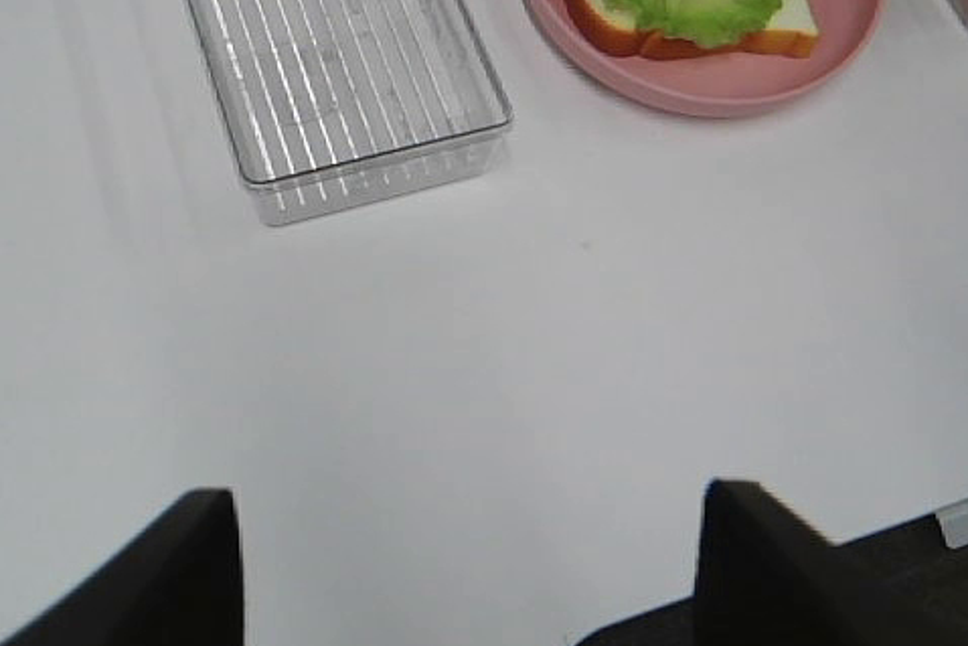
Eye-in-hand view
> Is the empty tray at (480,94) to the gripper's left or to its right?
Right
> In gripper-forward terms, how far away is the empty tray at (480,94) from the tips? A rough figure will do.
405 millimetres
